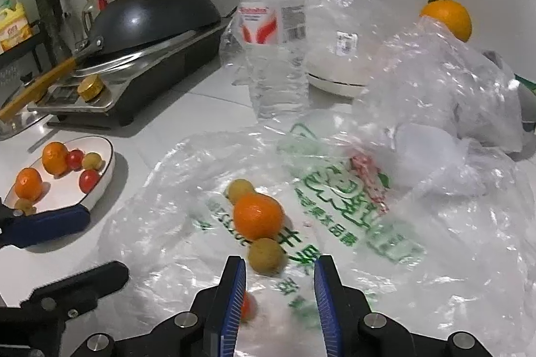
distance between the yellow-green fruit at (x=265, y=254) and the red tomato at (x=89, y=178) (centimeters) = 22
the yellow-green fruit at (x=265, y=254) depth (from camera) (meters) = 0.20
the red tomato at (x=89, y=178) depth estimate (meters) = 0.28
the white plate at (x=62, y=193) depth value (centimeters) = 29
